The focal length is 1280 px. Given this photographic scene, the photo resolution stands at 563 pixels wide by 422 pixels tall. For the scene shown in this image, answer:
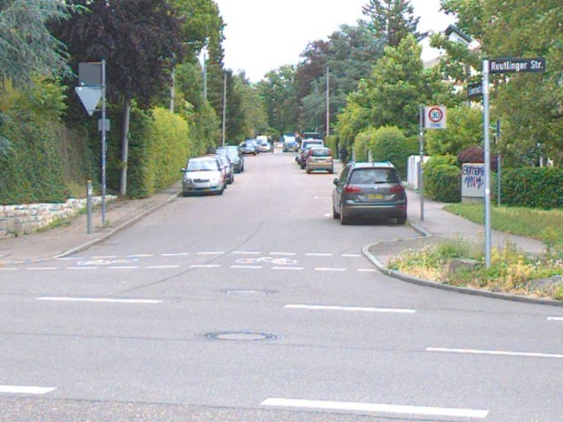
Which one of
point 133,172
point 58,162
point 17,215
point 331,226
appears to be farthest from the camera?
point 133,172

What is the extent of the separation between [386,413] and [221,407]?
1.05 m

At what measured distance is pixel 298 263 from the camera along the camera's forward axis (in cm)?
2167

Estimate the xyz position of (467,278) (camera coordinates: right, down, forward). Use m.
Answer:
(2.58, 0.90, 17.56)

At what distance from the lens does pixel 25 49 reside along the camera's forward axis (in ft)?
102

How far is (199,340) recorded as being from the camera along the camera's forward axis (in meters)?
11.5

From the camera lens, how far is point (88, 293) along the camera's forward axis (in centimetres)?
1610

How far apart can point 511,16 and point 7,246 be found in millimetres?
13690

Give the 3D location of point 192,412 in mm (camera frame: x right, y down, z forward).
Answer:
(-541, 1178, 7977)

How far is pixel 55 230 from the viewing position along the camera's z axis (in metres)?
34.0

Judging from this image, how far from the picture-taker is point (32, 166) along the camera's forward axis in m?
36.1

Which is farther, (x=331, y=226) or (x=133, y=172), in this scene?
(x=133, y=172)

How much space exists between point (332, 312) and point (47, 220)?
838 inches

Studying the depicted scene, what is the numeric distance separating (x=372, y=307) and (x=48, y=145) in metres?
26.3

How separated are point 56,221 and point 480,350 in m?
25.5

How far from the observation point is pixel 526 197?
42.7 metres

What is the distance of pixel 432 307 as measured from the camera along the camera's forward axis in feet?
48.2

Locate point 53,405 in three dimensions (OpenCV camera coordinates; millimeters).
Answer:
(-1438, 1177, 8305)

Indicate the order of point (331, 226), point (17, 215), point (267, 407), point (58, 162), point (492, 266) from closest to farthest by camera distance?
point (267, 407) → point (492, 266) → point (17, 215) → point (331, 226) → point (58, 162)

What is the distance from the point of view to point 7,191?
105 feet

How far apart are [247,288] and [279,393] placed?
8219mm

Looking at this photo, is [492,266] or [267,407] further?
[492,266]

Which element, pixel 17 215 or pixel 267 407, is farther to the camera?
pixel 17 215
